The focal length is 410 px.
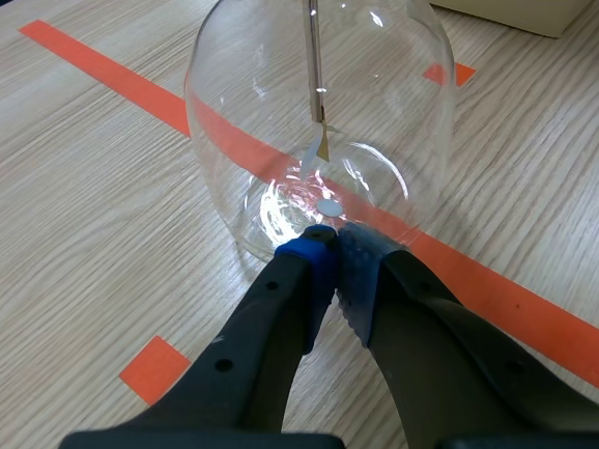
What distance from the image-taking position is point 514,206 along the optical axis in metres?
0.174

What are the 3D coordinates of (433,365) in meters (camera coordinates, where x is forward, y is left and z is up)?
(0.080, -0.027, -0.028)

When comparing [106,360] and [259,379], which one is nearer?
[259,379]

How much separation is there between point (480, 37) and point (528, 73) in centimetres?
4.2

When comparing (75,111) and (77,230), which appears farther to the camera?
(75,111)

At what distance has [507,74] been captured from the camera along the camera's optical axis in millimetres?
226

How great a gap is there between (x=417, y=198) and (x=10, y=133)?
24.7 centimetres

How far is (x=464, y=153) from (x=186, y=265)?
0.461ft

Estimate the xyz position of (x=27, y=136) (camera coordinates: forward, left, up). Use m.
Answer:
(0.249, 0.167, 0.054)

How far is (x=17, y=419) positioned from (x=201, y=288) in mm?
80

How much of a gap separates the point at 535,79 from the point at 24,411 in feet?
0.931

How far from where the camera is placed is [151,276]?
0.583 ft

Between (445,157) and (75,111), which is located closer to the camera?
(445,157)

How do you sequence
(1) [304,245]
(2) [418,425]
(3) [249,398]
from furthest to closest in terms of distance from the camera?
(1) [304,245] > (2) [418,425] > (3) [249,398]

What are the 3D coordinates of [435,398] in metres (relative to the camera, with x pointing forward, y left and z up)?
(0.080, -0.027, -0.035)

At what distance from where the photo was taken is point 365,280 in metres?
0.108

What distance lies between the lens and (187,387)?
64 millimetres

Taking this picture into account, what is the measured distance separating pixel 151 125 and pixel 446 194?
0.552 feet

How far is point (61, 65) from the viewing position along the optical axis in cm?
29.3

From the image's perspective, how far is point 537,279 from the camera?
0.505 ft

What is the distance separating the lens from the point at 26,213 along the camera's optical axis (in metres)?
0.210

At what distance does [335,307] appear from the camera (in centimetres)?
15.7

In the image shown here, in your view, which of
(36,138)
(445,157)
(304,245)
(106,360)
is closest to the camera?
(304,245)
